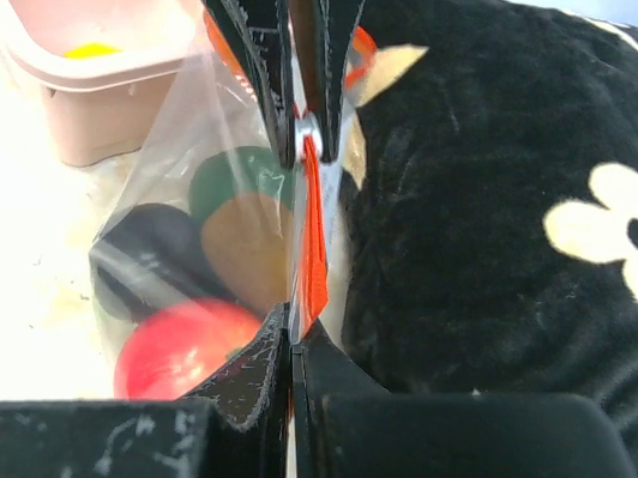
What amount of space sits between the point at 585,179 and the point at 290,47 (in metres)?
0.244

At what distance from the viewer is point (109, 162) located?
371mm

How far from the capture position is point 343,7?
0.124 meters

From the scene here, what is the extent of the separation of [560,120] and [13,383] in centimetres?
39.9

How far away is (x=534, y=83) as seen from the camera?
0.335m

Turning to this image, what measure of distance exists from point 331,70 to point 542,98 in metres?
0.250

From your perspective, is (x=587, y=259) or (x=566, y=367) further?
(x=587, y=259)

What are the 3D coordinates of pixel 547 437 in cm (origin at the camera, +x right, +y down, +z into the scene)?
(1.6, 1.4, 3.2)

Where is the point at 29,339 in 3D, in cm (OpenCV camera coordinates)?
(-19.3, 6.7, 30.4)

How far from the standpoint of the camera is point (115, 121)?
30.1 centimetres

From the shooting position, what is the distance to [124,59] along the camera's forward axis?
0.245m

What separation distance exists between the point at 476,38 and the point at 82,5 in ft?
1.100

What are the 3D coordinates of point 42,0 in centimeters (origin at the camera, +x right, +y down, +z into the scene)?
(-23.5, -20.2, 39.1)

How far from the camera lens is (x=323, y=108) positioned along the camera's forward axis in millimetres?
146

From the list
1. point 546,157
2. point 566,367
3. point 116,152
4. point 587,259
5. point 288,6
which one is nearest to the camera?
point 288,6

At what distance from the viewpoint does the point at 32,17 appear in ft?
1.252

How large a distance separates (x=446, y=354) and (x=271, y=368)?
0.709 ft

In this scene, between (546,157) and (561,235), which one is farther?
(546,157)

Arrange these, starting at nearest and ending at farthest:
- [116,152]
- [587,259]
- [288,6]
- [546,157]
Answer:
[288,6]
[587,259]
[546,157]
[116,152]

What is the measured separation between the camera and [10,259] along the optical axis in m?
0.315

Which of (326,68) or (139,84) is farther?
(139,84)

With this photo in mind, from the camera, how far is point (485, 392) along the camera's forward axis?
0.874ft

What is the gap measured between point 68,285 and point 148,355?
16.1 centimetres
